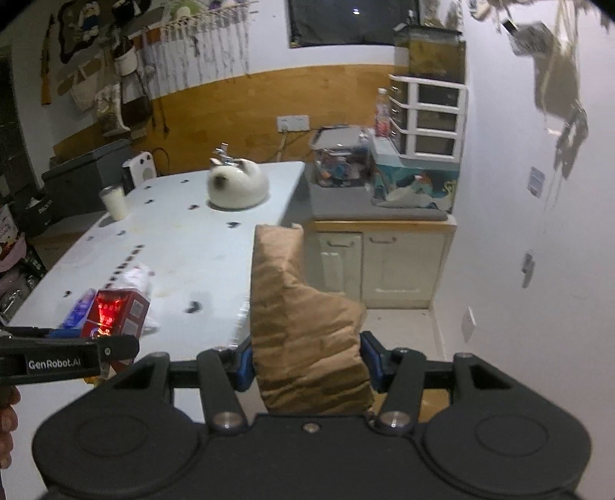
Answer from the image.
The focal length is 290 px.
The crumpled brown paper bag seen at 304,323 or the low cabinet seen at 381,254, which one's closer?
the crumpled brown paper bag
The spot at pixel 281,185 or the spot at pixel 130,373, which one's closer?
the spot at pixel 130,373
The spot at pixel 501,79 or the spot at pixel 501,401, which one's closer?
the spot at pixel 501,401
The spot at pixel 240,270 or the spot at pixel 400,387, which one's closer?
the spot at pixel 400,387
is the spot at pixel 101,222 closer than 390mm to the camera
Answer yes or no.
no
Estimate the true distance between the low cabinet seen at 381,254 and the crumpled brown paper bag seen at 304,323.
1097mm
